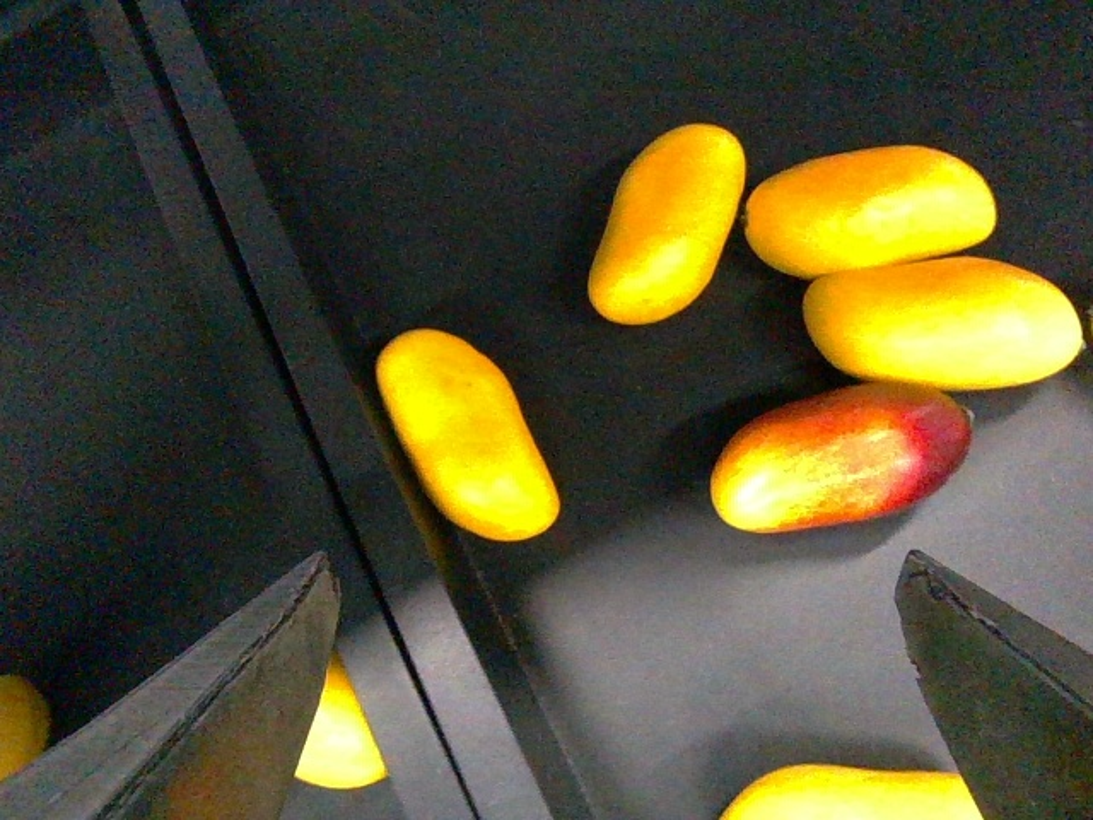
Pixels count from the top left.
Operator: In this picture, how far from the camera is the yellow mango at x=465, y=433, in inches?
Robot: Somewhere near 12.9 in.
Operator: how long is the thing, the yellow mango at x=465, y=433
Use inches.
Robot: It's 4.6 in long.
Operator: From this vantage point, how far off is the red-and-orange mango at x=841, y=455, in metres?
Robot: 0.291 m or so.
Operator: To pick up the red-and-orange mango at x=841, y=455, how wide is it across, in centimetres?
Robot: Approximately 5.9 cm.
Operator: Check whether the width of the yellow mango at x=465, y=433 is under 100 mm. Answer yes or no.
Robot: Yes
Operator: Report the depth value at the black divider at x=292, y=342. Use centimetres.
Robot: Around 34.3 cm.
